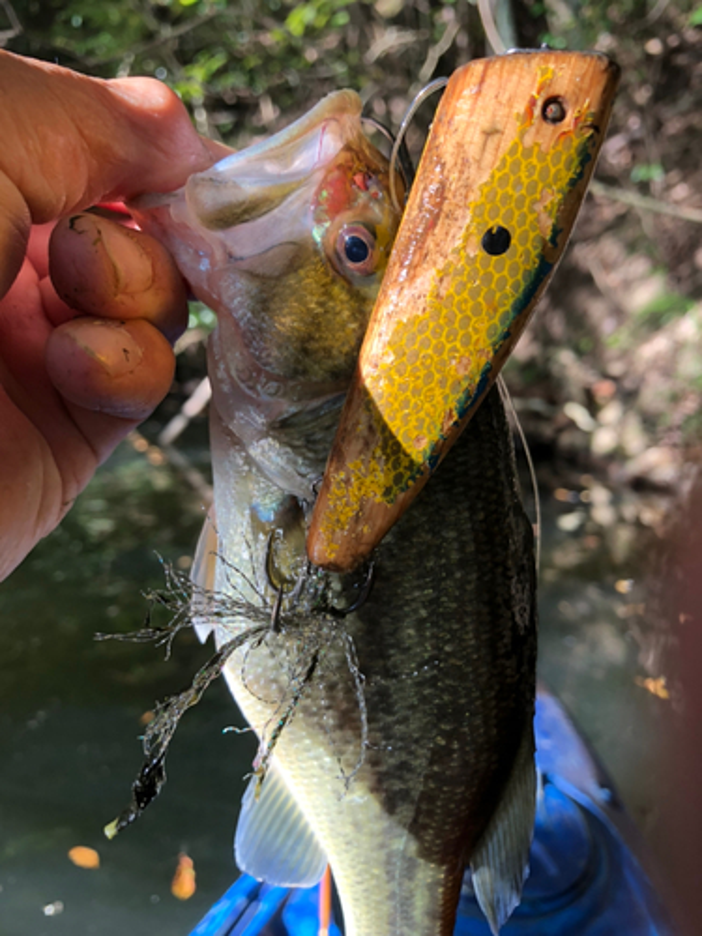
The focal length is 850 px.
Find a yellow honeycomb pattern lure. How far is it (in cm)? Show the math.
Pixel: (459, 277)
Opposite edges: (332, 566), (560, 53)
Span in the image = √((560 − 332)² + (566 − 53)²) = 561 px
True span ≈ 10.0 cm
Distance from the camera = focal length × true span / span in the image = 850 × 10.0 / 561 = 15.2 cm
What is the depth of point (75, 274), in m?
0.193
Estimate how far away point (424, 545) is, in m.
0.211
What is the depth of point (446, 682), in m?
0.220
